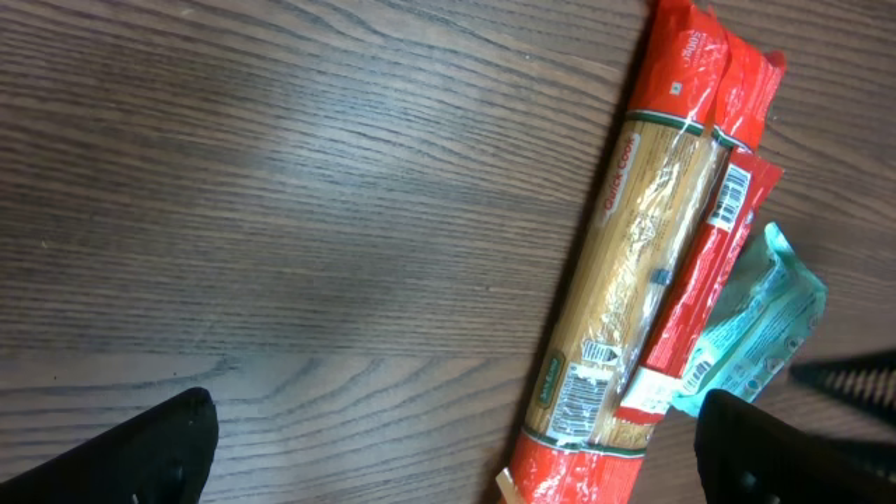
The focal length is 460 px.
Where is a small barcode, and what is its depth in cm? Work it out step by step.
Position in the image: (732, 193)
Endpoints: (719, 226), (741, 170)
Apparent size = √((741 - 719)² + (226 - 170)²) = 60 px
Real size ≈ 3.2 cm
Depth = focal length × real size / apparent size = 460 × 3.2 / 60 = 24.5 cm
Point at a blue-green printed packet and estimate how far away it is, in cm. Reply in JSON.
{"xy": [770, 307], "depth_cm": 29.1}
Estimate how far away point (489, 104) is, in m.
0.220
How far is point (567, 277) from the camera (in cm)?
26.0
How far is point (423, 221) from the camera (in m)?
0.221
